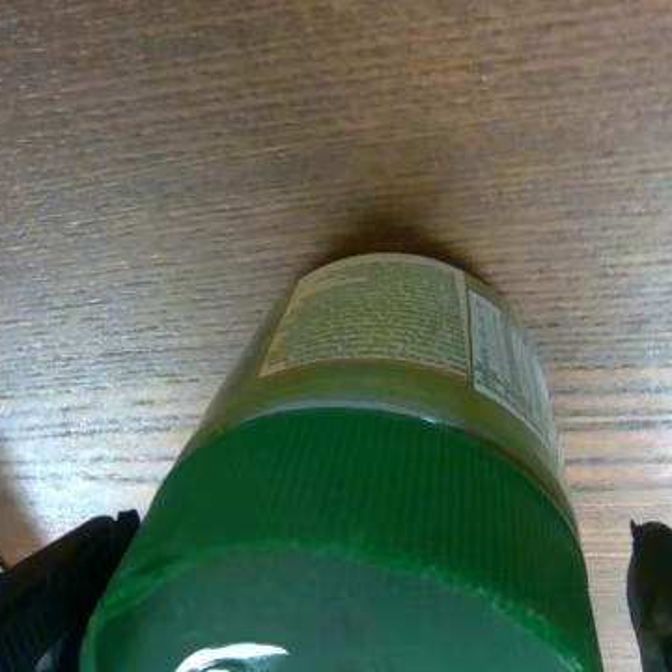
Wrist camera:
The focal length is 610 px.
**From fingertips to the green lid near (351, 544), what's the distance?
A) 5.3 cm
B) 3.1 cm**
B)

